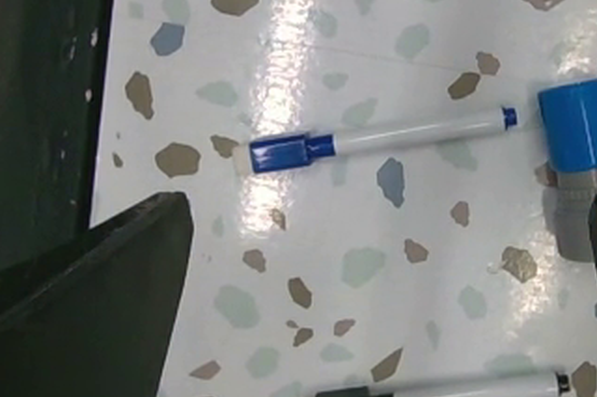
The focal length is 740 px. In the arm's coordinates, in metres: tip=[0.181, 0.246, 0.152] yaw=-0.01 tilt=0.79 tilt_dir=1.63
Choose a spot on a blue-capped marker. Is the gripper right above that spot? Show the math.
Blue-capped marker: pixel (290, 150)
Going straight down, the gripper lands at: (416, 136)
Error right in the picture ≈ -0.049 m
Error up in the picture ≈ -0.005 m
Picture right, in the arm's axes = (cos(yaw), sin(yaw)) = (cos(-0.01), sin(-0.01)) = (1.000, -0.010)
Picture up, in the arm's axes = (-sin(yaw), cos(yaw)) = (0.010, 1.000)
Move = error right × picture right + error up × picture up = -0.049 × (1.000, -0.010) + (-0.005) × (0.010, 1.000) = (-0.049, -0.005) m
Target = tip + move = (0.181, 0.246) + (-0.049, -0.005) = (0.132, 0.241) m
Length of the move = √((-0.049)² + (-0.005)²) = 0.049 m
Lined up (within 0.02 m)? 0.049 ≥ 0.02, so no
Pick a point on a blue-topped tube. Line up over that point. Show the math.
Blue-topped tube: pixel (579, 112)
Going straight down, the gripper lands at: (416, 136)
Error right in the picture ≈ 0.060 m
Error up in the picture ≈ 0.012 m
Picture right, in the arm's axes = (cos(yaw), sin(yaw)) = (cos(-0.01), sin(-0.01)) = (1.000, -0.010)
Picture up, in the arm's axes = (-sin(yaw), cos(yaw)) = (0.010, 1.000)
Move = error right × picture right + error up × picture up = 0.060 × (1.000, -0.010) + 0.012 × (0.010, 1.000) = (0.060, 0.011) m
Target = tip + move = (0.181, 0.246) + (0.060, 0.011) = (0.241, 0.257) m
Length of the move = √(0.060² + 0.011²) = 0.061 m
Lined up already (within 0.02 m)? 0.061 ≥ 0.02, so no
